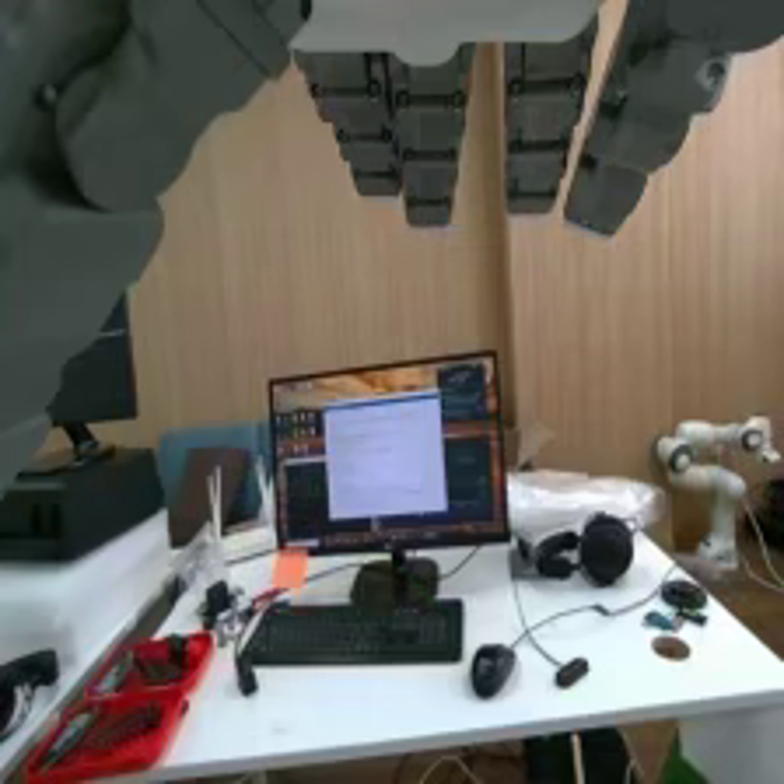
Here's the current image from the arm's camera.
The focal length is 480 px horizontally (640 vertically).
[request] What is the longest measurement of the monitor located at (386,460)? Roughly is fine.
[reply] Approximately 20 in
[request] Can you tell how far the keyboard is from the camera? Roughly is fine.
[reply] Approximately 38 in
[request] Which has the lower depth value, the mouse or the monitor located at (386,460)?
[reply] The mouse
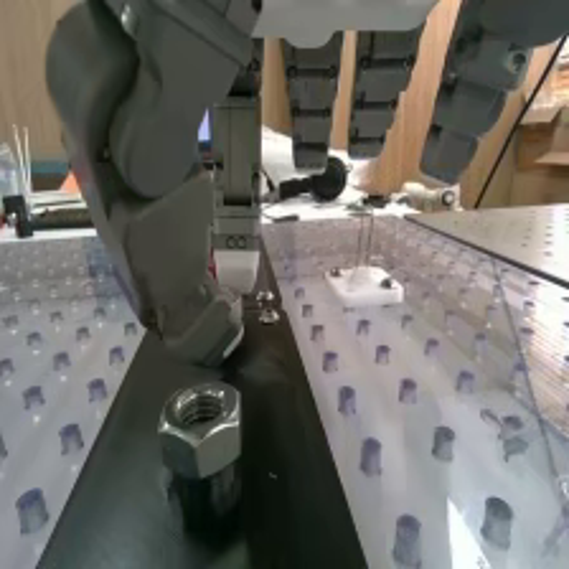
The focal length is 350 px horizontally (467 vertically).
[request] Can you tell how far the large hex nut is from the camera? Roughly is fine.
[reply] Approximately 3 in
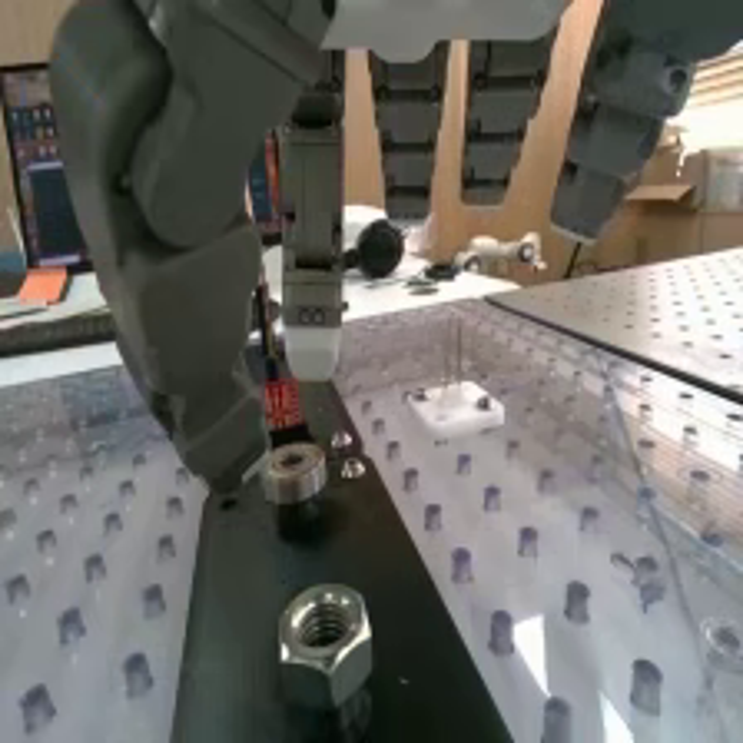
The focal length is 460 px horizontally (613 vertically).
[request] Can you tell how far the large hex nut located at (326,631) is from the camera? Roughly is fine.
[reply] Approximately 4 in
